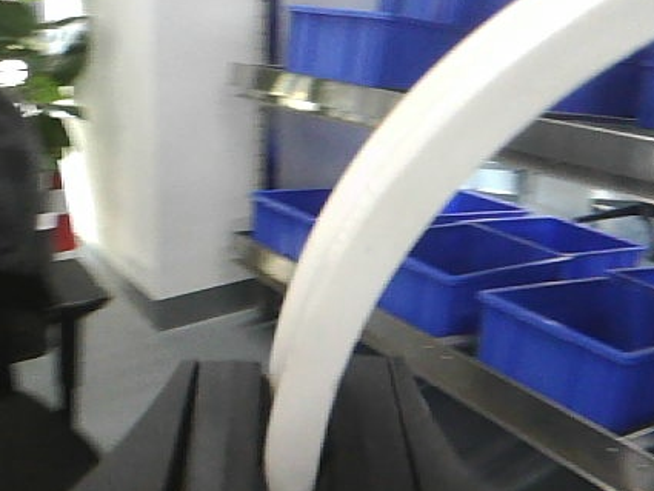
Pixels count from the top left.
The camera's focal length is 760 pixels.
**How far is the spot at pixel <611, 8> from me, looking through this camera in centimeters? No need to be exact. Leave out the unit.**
8

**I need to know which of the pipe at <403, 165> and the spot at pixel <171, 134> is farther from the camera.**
spot at pixel <171, 134>

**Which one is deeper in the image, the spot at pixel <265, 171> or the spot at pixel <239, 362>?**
spot at pixel <265, 171>

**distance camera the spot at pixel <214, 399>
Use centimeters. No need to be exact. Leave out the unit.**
9

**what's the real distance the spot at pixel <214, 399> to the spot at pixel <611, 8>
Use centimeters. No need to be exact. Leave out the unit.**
6

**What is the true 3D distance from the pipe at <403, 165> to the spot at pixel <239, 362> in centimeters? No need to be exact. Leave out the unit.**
4

